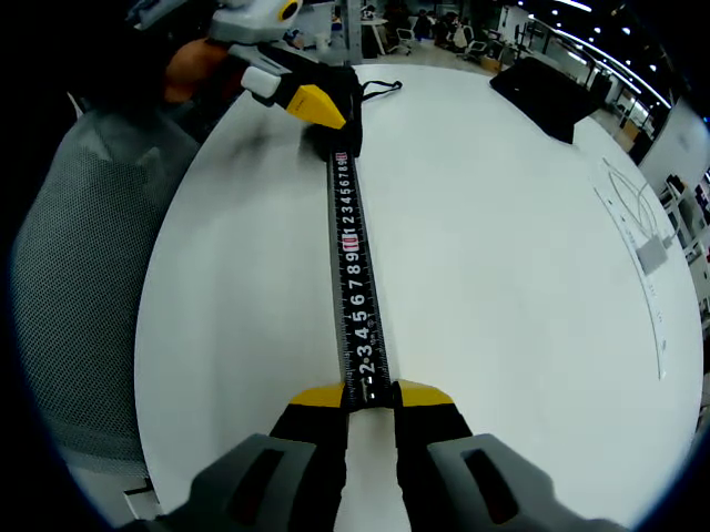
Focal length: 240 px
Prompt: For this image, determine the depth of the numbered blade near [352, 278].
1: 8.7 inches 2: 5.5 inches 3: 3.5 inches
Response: 2: 5.5 inches

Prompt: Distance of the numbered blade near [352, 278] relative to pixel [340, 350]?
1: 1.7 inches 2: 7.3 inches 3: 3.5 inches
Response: 1: 1.7 inches

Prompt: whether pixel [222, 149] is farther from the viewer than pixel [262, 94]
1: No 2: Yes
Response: 2: Yes

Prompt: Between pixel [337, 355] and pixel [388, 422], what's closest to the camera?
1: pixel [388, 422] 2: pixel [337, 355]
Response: 1: pixel [388, 422]

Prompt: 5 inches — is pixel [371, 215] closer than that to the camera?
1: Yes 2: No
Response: 2: No

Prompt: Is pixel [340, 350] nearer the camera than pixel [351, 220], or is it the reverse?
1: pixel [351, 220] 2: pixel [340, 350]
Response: 2: pixel [340, 350]

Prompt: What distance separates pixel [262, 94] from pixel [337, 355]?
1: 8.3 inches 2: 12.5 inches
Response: 1: 8.3 inches

